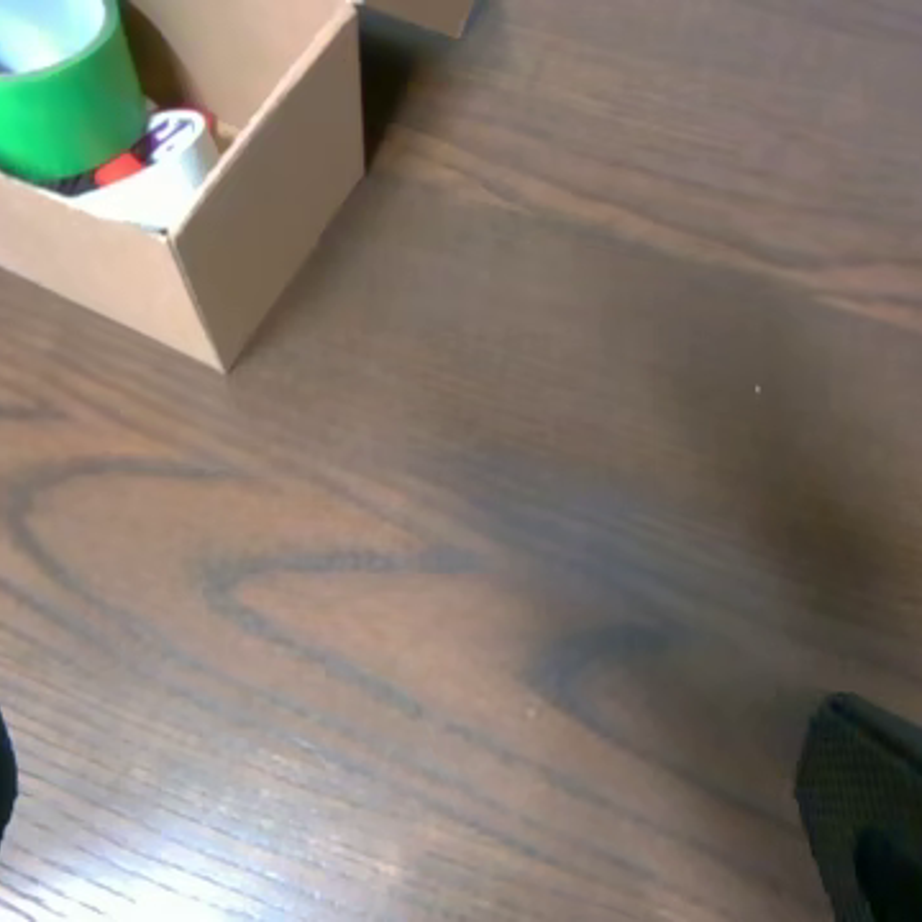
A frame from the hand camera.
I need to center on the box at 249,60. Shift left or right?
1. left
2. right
1
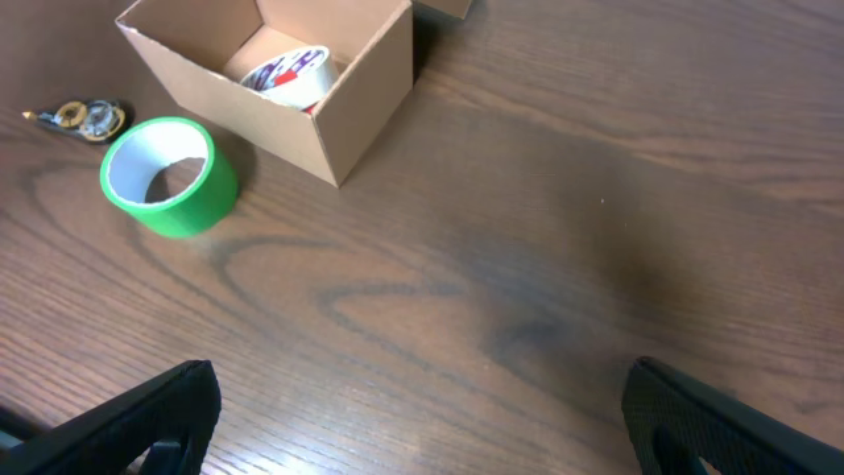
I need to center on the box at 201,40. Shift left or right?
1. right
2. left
2
